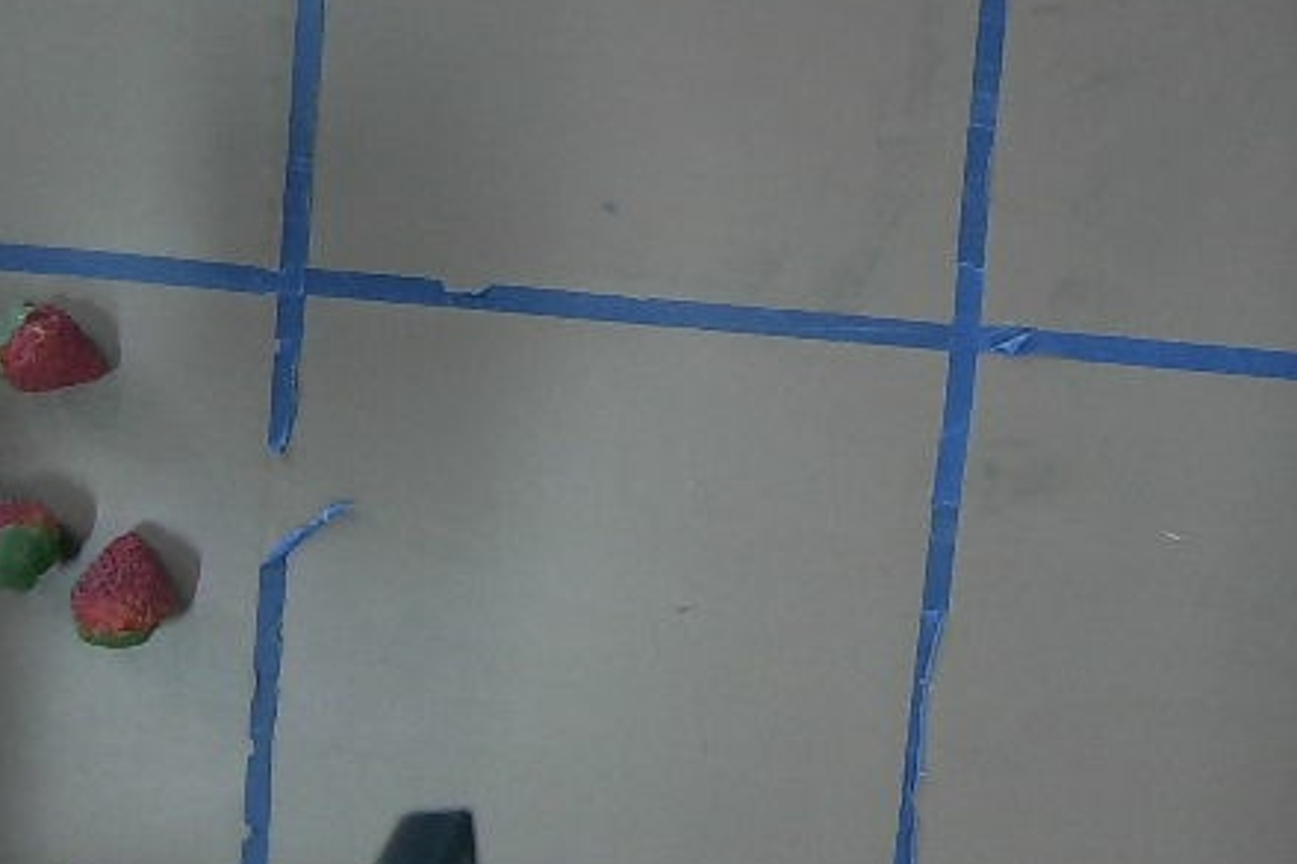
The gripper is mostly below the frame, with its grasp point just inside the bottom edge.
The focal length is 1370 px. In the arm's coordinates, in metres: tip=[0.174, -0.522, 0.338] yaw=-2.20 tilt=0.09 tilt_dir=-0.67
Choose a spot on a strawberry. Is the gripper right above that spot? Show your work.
Strawberry: pixel (42, 352)
Spot straight below the gripper: (825, 490)
Error right in the picture ≈ -0.267 m
Error up in the picture ≈ 0.058 m
Picture right, in the arm's axes = (cos(yaw), sin(yaw)) = (cos(-2.20), sin(-2.20)) = (-0.589, -0.808)
Picture up, in the arm's axes = (-sin(yaw), cos(yaw)) = (0.808, -0.589)
Move = error right · picture right + error up · picture up = -0.267 · (-0.589, -0.808) + 0.058 · (0.808, -0.589) = (0.204, 0.182) m
Target = tip + move = (0.174, -0.522) + (0.204, 0.182) = (0.378, -0.340) m
Distance to move = √(0.204² + 0.182²) = 0.273 m
Lined up (within 0.02 m)? 0.273 ≥ 0.02, so no
